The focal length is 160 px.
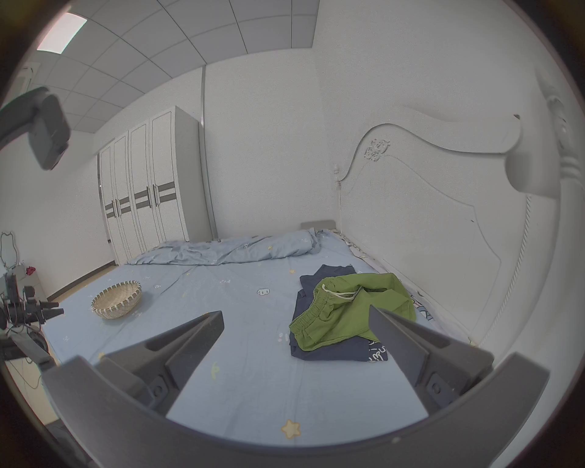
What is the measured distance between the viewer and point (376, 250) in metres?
0.751

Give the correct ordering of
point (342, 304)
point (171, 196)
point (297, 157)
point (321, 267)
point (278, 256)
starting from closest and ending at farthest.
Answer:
point (342, 304) < point (321, 267) < point (278, 256) < point (171, 196) < point (297, 157)

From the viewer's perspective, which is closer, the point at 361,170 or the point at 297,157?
the point at 361,170

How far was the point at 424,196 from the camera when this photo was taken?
1.263 feet

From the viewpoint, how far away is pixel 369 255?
0.816 meters

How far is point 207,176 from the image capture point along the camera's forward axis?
1.803 meters

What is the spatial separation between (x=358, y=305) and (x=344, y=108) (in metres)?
1.207

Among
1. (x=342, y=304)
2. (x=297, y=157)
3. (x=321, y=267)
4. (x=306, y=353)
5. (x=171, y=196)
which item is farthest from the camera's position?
(x=297, y=157)

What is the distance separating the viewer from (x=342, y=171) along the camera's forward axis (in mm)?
1130

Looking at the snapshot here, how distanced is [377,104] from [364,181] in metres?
0.394

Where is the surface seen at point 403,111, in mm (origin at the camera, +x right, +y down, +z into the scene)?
(381, -416, 374)

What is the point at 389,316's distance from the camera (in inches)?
2.81

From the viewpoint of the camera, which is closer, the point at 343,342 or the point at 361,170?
the point at 343,342

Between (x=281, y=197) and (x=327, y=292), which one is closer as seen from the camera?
(x=327, y=292)

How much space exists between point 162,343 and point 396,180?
69.9 cm

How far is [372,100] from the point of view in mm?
531

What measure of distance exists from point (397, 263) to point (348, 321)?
38.1 cm

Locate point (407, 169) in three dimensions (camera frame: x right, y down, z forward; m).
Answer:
(0.398, -0.223, 0.441)

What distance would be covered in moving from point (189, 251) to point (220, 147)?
1415 millimetres

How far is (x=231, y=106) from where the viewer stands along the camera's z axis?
1.586m

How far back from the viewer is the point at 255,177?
1832 millimetres

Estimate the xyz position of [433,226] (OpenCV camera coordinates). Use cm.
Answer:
(41.8, -2.4, 36.6)

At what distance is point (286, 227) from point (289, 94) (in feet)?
5.555
